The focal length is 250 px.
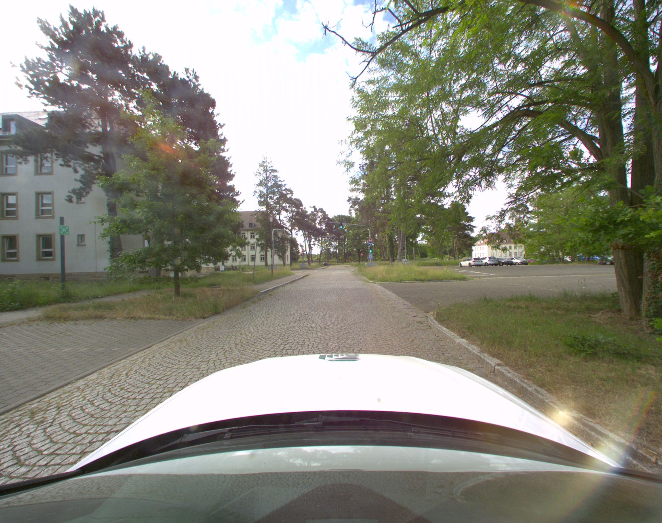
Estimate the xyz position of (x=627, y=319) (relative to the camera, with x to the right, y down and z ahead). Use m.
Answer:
(5.50, 1.10, 4.66)

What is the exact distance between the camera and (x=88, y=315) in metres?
7.52

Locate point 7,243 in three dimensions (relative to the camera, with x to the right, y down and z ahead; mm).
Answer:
(-27297, -1363, 20584)

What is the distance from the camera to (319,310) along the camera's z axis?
7596 millimetres

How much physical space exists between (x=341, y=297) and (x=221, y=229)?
5.58 metres

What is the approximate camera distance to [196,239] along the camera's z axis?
30.4ft

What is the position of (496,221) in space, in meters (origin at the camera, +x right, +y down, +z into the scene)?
(4.85, -1.16, 7.46)

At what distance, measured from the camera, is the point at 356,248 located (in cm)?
6360

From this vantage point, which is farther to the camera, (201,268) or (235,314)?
(201,268)

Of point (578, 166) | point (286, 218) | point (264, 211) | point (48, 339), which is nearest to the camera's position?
point (578, 166)

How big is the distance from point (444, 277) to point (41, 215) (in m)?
32.4

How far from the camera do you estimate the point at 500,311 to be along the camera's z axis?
5789 mm

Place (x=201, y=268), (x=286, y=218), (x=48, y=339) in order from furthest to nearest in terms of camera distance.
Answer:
(x=286, y=218) > (x=201, y=268) > (x=48, y=339)

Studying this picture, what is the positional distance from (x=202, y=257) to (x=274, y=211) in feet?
144

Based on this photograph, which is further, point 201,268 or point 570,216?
point 201,268

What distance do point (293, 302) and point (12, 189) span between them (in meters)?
28.5

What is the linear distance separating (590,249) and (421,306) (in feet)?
18.4

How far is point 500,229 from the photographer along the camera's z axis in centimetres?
751

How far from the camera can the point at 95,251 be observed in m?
20.3

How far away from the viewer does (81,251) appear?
66.5ft

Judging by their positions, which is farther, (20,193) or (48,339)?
(20,193)

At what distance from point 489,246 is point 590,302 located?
269cm

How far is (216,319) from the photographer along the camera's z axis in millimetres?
7411
